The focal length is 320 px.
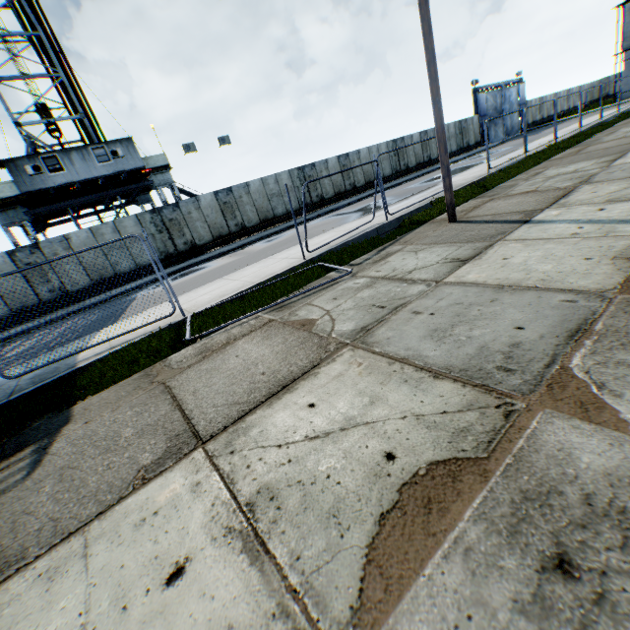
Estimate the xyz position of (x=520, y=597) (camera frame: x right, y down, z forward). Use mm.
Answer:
(931, 1279, 1429)

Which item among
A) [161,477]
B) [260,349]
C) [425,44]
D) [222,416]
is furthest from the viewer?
[425,44]

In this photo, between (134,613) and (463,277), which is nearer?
(134,613)

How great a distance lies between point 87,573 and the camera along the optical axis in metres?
2.19

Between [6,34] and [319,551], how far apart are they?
31702mm

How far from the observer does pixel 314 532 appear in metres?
1.98

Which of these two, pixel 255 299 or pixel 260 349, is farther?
pixel 255 299

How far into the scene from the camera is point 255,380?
12.8ft

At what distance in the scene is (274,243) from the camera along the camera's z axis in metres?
16.4

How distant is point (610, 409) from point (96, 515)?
4006 mm

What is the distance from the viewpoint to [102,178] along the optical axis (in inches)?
789

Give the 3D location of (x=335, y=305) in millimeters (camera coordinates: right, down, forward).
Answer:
(343, -159, 5352)

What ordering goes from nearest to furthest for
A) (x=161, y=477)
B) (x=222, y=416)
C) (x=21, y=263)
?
(x=161, y=477)
(x=222, y=416)
(x=21, y=263)

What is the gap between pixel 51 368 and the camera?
7.05 m

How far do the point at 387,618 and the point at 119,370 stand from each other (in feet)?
18.3

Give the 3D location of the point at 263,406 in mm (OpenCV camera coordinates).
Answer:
(-550, 969, 3354)

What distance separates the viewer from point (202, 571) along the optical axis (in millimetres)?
1964

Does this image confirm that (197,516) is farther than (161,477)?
No

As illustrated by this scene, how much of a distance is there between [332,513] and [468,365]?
5.90 ft

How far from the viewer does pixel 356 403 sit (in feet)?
9.68

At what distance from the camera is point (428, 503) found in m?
1.92

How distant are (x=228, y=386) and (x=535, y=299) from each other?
3792 millimetres

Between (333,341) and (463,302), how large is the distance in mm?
1761
